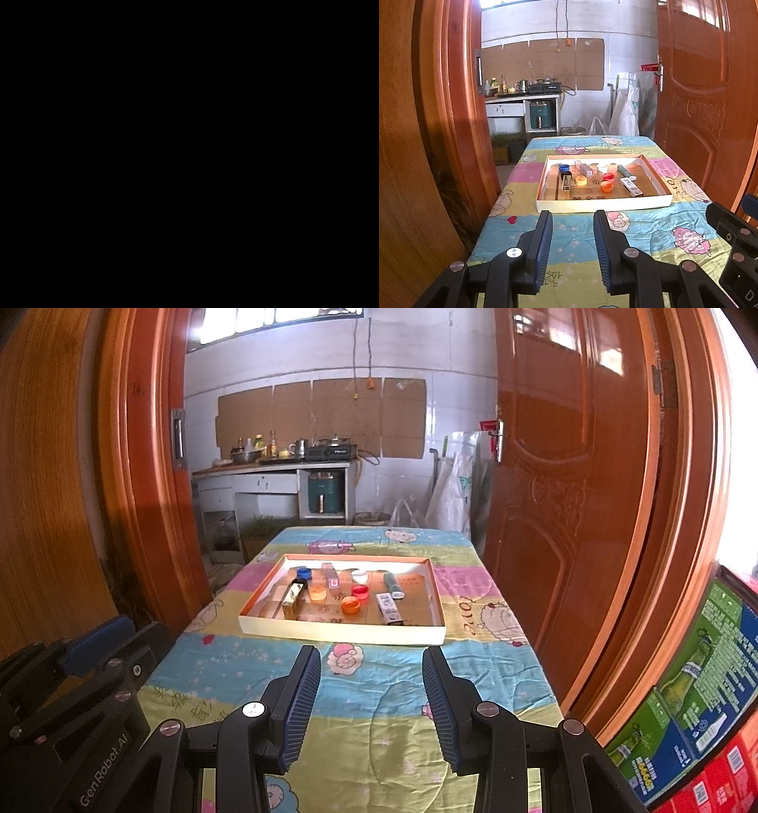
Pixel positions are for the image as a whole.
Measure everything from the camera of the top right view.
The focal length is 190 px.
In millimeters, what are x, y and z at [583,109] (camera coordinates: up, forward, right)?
(535, 2285, 181)

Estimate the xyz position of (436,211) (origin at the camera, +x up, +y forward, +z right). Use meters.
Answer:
(-0.082, 0.230, -0.201)

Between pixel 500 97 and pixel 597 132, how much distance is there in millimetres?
1005

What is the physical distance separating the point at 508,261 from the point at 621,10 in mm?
2635

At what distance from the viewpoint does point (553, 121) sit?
1.990 metres

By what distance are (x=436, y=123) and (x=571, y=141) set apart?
0.588m

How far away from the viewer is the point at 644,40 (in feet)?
6.457

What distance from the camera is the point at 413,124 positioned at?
0.616 feet

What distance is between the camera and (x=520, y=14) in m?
1.873

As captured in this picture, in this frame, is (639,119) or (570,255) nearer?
(570,255)

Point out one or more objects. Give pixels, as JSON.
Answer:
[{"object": "shallow cardboard tray", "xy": [603, 205]}]

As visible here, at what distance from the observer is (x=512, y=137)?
2.162 meters

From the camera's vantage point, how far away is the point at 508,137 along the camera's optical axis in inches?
84.70

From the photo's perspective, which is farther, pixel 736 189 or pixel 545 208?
pixel 736 189

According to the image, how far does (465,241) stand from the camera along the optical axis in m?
0.302

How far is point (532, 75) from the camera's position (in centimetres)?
217.1

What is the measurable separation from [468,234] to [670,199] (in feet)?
1.405

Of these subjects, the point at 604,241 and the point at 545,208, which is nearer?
the point at 604,241
